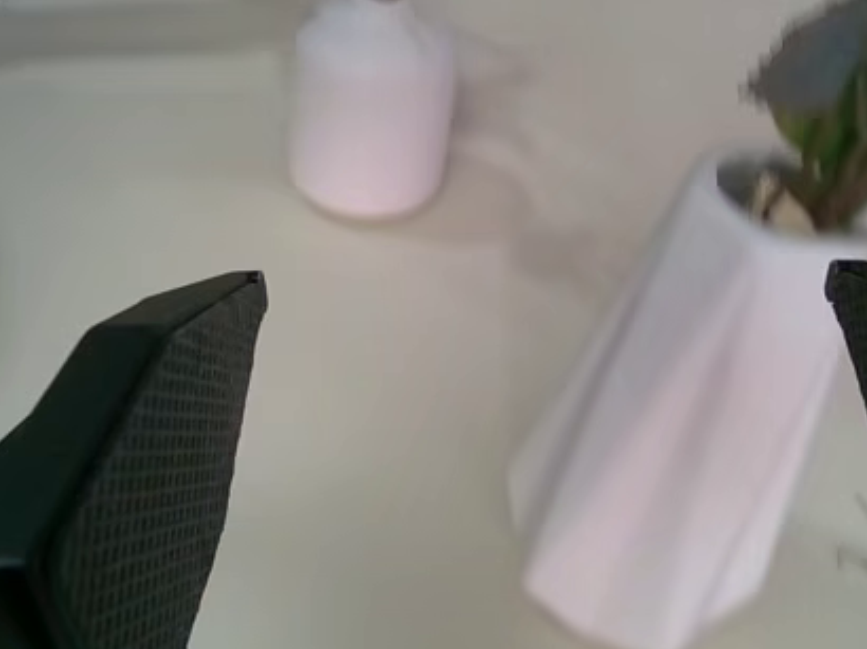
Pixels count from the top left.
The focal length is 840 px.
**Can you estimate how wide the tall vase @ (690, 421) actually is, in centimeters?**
5.6

